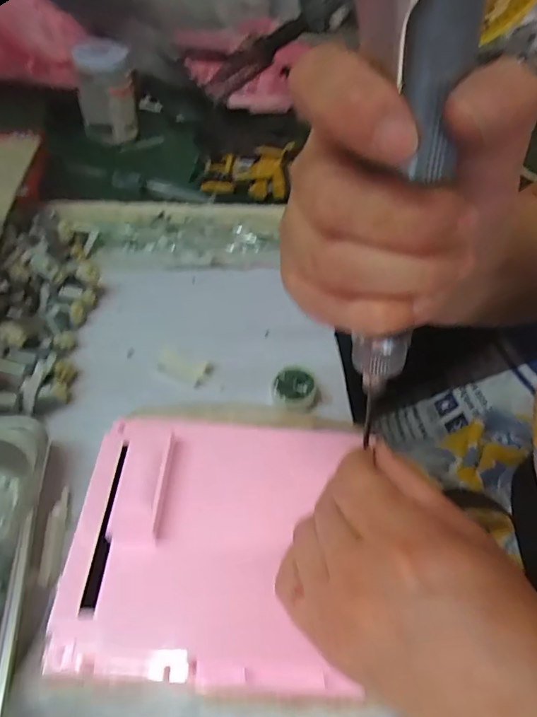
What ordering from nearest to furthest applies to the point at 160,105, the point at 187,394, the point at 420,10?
the point at 420,10
the point at 187,394
the point at 160,105

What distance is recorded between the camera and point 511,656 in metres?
0.155

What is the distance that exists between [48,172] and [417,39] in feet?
1.590

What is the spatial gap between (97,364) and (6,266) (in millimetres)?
102

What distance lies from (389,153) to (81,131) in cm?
55.5

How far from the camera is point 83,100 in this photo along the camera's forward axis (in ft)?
1.789

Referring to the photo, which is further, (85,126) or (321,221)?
(85,126)

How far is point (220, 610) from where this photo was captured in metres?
0.220

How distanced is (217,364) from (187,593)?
0.188 meters

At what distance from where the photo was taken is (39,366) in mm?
332

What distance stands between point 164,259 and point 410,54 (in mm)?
354

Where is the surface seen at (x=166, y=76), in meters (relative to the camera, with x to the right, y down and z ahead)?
(-0.149, -0.412, 0.691)

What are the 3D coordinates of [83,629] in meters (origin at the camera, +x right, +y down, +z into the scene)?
(-0.082, 0.121, 0.211)

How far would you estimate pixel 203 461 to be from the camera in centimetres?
26.5

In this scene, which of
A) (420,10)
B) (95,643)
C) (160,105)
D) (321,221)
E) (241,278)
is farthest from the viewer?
(160,105)

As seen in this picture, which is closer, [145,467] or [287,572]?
[287,572]

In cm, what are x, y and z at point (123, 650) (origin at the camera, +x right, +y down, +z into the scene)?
(-6.4, 13.0, 21.0)

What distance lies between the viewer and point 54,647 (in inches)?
8.32

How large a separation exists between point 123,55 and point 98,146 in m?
0.103

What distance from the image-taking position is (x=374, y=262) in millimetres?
150

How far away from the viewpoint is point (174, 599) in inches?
8.66

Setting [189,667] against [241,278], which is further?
[241,278]

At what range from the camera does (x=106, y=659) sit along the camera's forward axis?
209 mm
